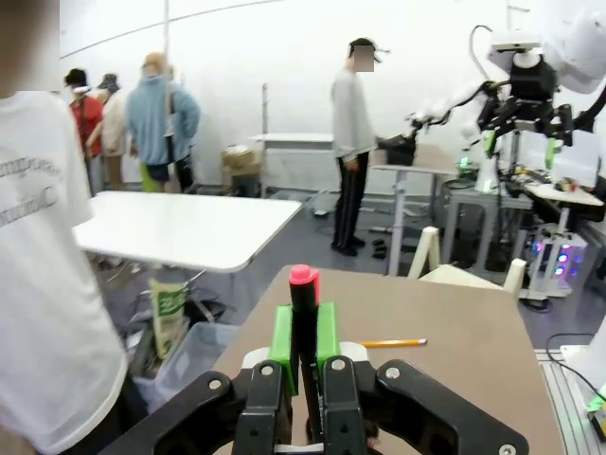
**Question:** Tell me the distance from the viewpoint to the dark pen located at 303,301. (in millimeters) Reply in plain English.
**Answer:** Looking through the camera, the dark pen located at 303,301 is about 149 mm away.

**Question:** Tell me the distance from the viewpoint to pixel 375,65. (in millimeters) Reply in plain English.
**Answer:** Looking through the camera, pixel 375,65 is about 3552 mm away.

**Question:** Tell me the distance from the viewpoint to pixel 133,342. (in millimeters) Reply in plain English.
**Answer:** Looking through the camera, pixel 133,342 is about 1577 mm away.

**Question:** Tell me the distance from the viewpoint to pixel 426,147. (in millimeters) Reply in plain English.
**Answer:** Looking through the camera, pixel 426,147 is about 2844 mm away.

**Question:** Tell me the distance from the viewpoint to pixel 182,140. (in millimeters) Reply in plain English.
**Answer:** Looking through the camera, pixel 182,140 is about 2433 mm away.

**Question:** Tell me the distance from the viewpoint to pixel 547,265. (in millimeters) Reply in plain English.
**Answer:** Looking through the camera, pixel 547,265 is about 2128 mm away.

